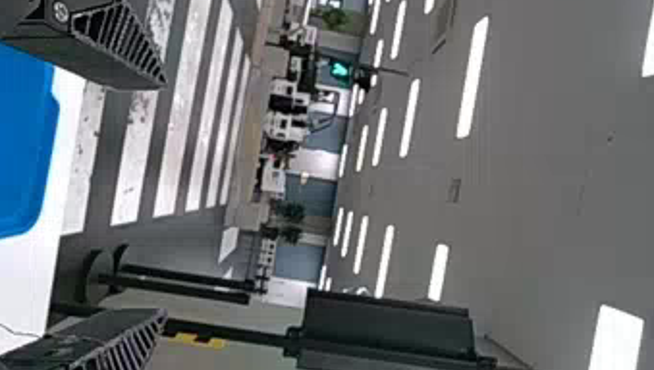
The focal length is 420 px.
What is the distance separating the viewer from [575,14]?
2827 millimetres

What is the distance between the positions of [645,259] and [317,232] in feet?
25.67

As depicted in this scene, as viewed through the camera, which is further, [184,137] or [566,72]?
[184,137]

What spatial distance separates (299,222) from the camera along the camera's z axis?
374.23 inches

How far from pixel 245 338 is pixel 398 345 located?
599 mm

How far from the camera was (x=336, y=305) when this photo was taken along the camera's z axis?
66.57 inches

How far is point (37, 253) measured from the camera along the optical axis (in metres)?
0.47

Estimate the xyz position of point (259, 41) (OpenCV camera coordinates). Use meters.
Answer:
(-0.976, -2.073, 6.054)

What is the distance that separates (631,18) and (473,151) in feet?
5.94

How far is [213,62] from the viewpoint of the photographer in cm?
389.5

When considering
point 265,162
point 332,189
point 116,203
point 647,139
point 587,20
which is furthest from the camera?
point 332,189

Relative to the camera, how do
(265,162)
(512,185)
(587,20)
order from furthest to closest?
(265,162)
(512,185)
(587,20)

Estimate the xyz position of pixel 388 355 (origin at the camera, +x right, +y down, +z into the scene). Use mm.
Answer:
(237, 659, 1591)

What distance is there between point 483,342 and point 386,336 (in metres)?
1.79

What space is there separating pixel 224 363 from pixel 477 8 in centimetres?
430.3

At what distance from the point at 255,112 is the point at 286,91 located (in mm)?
1632

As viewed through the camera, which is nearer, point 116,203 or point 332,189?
point 116,203

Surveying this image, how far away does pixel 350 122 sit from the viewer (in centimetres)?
961.7

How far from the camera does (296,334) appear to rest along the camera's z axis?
1.60 metres

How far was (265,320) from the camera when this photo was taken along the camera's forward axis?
2393 mm

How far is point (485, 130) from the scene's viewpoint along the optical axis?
3848 mm

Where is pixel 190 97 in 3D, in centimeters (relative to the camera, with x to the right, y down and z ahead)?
(-110.6, -70.8, 335.8)

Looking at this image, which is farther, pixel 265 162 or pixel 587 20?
pixel 265 162
